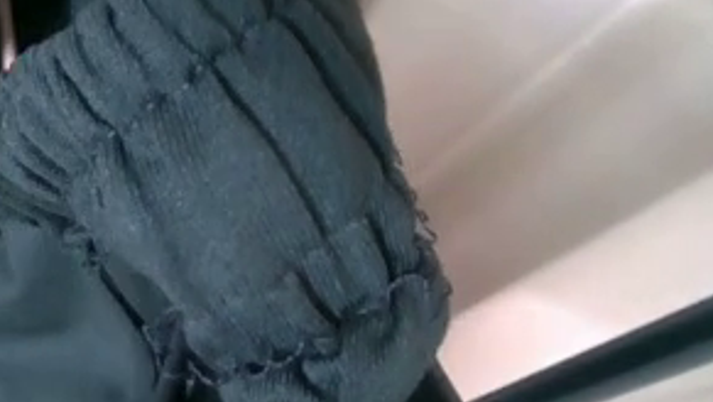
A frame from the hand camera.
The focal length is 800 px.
> Out of the surface at 454,126 and the surface at 481,349, which one is the farther away?
The surface at 481,349
> Distance of the surface at 623,359 from the lens? Give it in meters.
Approximately 0.310 m
> If I'm looking through this camera, how far away is the surface at 407,20? Give it in meters.
Approximately 0.554 m
